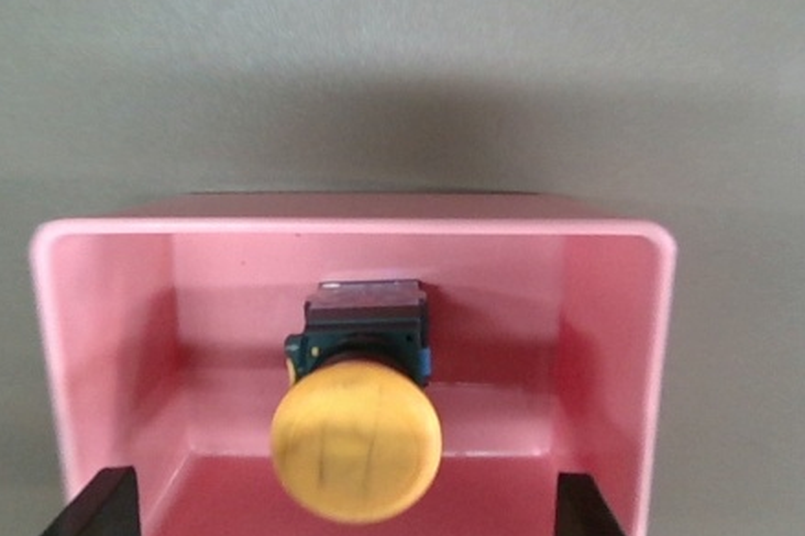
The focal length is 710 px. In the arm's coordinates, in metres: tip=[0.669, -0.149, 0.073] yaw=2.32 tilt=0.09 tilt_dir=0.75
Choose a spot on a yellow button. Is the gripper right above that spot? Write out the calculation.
Yellow button: at (356, 426)
Going straight down, the gripper lands at: (354, 490)
Offset right in the image: about 0.002 m
Offset up in the image: about 0.016 m
Image right, in the arm's axes = (cos(yaw), sin(yaw)) = (cos(2.32), sin(2.32)) = (-0.681, 0.732)
Image up, in the arm's axes = (-sin(yaw), cos(yaw)) = (-0.732, -0.681)
Move = offset right * image right + offset up * image up = 0.002 * (-0.681, 0.732) + 0.016 * (-0.732, -0.681) = (-0.013, -0.009) m
Goal = tip + move = (0.669, -0.149) + (-0.013, -0.009) = (0.656, -0.158) m
Length of the move = sqrt((-0.013)^2 + (-0.009)^2) = 0.016 m
Lined up (within 0.02 m)? 0.016 < 0.02, so yes
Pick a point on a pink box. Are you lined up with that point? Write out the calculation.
Pink box: at (169, 301)
Going straight down, the gripper lands at: (354, 490)
Offset right in the image: about -0.063 m
Offset up in the image: about 0.023 m
Image right, in the arm's axes = (cos(yaw), sin(yaw)) = (cos(2.32), sin(2.32)) = (-0.681, 0.732)
Image up, in the arm's axes = (-sin(yaw), cos(yaw)) = (-0.732, -0.681)
Move = offset right * image right + offset up * image up = -0.063 * (-0.681, 0.732) + 0.023 * (-0.732, -0.681) = (0.026, -0.062) m
Goal = tip + move = (0.669, -0.149) + (0.026, -0.062) = (0.695, -0.211) m
Length of the move = sqrt(0.026^2 + (-0.062)^2) = 0.067 m
Lined up (within 0.02 m)? 0.067 >= 0.02, so no
